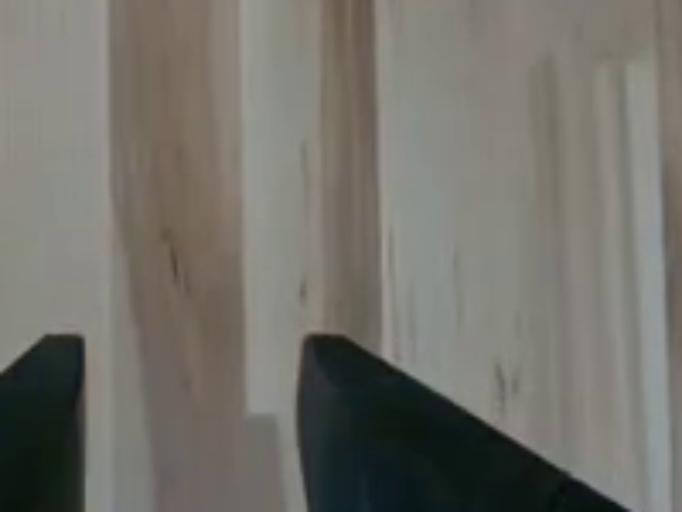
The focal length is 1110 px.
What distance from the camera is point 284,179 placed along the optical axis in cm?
36.9

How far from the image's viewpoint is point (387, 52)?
372mm

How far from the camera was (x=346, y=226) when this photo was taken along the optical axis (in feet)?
1.215

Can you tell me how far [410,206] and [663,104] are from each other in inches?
3.38

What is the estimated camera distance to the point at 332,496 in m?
0.099

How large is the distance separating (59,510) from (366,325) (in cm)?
29.1

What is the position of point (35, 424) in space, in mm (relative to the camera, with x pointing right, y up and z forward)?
(-23, -13, 80)

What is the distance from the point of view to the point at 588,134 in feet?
1.237

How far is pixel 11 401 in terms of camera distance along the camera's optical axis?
3.36 inches

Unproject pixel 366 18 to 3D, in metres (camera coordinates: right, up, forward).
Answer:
(0.007, 0.078, 0.371)

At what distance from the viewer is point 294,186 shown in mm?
369

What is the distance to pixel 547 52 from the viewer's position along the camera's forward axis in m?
0.376

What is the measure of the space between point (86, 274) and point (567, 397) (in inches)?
6.27

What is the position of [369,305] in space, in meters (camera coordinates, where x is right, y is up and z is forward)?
(0.008, -0.016, 0.371)

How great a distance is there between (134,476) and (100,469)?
0.012 metres

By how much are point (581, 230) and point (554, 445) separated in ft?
0.226

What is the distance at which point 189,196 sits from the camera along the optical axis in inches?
14.40

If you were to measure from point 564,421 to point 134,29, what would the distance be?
0.618 ft
